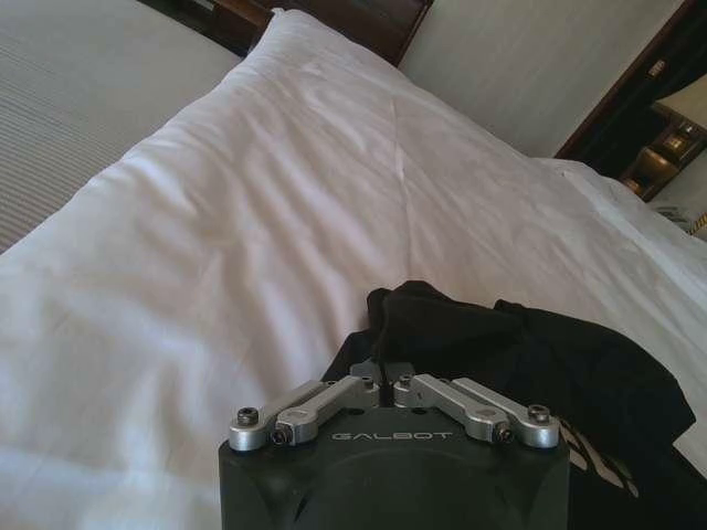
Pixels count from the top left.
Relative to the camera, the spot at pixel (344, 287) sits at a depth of 37.3 centimeters.
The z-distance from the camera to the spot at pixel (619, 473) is 35.0 centimeters.
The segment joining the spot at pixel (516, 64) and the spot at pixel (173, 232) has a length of 347.5 centimeters.
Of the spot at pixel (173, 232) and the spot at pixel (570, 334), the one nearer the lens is the spot at pixel (173, 232).
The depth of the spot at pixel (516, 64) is 317.0 centimeters.
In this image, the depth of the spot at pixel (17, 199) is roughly 49.6 centimeters.
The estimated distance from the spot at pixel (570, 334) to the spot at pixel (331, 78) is 73.2 centimeters.
